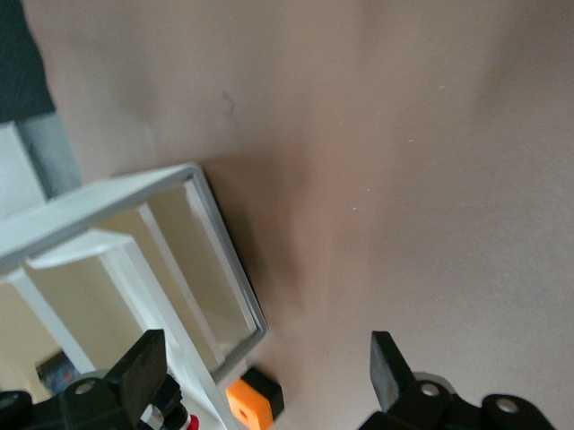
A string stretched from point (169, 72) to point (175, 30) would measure 5.2 centimeters.
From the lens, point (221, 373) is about 47.8 centimeters away.
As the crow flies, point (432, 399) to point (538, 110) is 18.6 centimeters.
